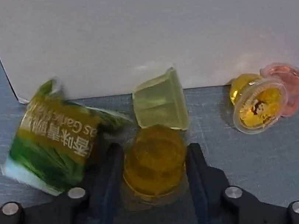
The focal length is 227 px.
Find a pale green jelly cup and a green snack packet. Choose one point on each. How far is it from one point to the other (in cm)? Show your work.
Pale green jelly cup: at (159, 105), depth ≈ 13.3 cm
Green snack packet: at (52, 142), depth ≈ 10.9 cm
Offset in the image plane ≈ 6.0 cm
Depth offset = 13.3 − 10.9 = 2.4 cm
Total distance = √(offset in the image plane² + depth offset²) = √(6.0² + 2.4²) = 6.5 cm
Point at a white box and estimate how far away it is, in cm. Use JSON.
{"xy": [159, 2], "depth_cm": 11.1}
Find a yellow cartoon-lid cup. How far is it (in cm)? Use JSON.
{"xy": [259, 108], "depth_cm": 15.0}
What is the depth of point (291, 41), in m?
0.160
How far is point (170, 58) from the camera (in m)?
0.145
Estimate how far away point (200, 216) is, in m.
0.078
